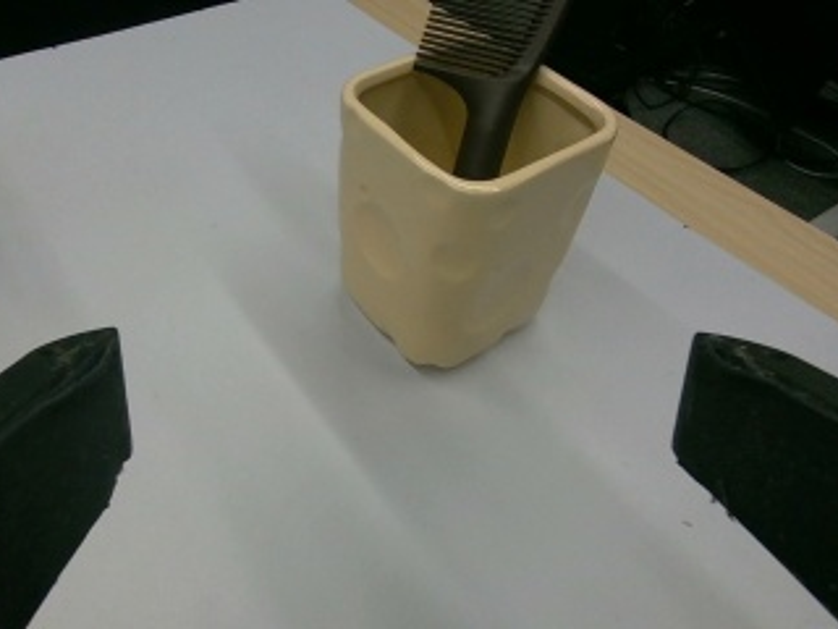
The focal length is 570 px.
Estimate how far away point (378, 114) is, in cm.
23.1
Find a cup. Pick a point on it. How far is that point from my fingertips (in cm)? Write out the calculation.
Where the fingertips would meet: pixel (397, 347), depth ~ 11.2 cm
Cup: pixel (456, 242), depth ~ 19.3 cm
Forward = object depth - fingertip depth = 19.3 - 11.2 = 8.1 cm
Right of the fingertips ~ 2.7 cm
Down from the fingertips ~ -3.1 cm
Total distance = sqrt(forward**2 + right**2 + down**2) = sqrt(8.1**2 + 2.7**2 + (-3.1)**2) = 9.1 cm
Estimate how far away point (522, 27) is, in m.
0.227
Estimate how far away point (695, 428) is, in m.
0.084
